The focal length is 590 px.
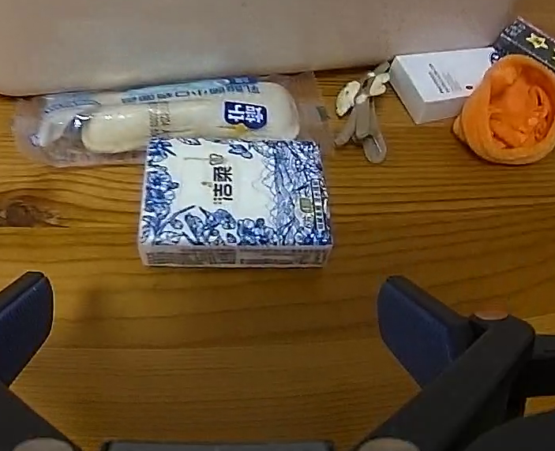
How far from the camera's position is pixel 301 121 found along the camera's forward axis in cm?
23.5

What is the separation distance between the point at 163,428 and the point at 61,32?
14.8cm

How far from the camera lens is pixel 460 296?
208mm

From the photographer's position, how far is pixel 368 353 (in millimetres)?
192

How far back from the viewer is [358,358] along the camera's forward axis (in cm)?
19.1

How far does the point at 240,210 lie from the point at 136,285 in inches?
1.75

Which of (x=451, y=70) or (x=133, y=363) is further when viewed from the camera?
(x=451, y=70)

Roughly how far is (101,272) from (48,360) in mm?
37

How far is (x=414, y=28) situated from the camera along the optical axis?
0.25 m

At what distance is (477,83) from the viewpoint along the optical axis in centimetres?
25.5

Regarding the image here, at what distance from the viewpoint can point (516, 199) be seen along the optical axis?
0.778ft

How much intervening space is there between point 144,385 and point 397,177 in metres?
0.13

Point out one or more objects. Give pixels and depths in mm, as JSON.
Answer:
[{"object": "snack packet", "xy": [174, 118], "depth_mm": 215}, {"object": "white box", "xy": [442, 83], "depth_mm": 251}, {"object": "orange sock", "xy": [517, 113], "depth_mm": 241}, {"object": "hair clip", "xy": [363, 113], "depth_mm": 237}]

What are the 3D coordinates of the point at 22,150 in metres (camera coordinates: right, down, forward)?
(-0.098, -0.028, 0.212)

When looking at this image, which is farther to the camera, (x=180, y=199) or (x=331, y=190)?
(x=331, y=190)

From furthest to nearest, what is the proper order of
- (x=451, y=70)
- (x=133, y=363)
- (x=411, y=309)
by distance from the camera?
(x=451, y=70) > (x=133, y=363) > (x=411, y=309)

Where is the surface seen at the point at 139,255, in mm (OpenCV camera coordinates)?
(-45, 11, 192)

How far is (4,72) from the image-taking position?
22.0 centimetres
